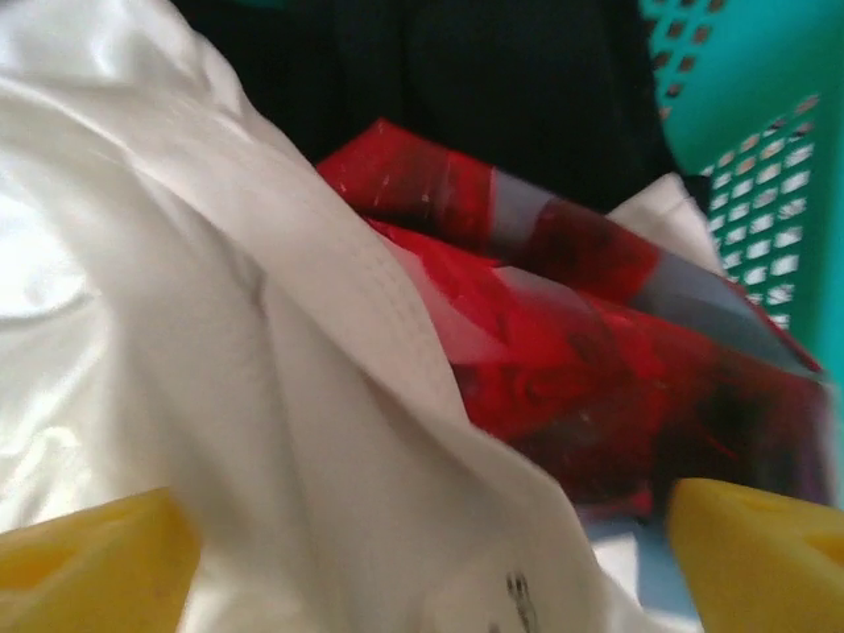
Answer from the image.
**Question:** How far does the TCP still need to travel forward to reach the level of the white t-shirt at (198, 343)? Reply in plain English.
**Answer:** Only counting the approach direction, the white t-shirt at (198, 343) is forward of the fingertip plane by 1.6 centimetres.

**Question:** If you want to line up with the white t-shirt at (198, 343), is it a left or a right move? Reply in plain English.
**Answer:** Relative to the gripper, the white t-shirt at (198, 343) is on the left.

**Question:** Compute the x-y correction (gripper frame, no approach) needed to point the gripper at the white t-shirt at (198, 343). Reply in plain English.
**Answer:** To line the gripper up with the white t-shirt at (198, 343) in its own frame, it should move 4.5 centimetres left and 2.5 centimetres up.

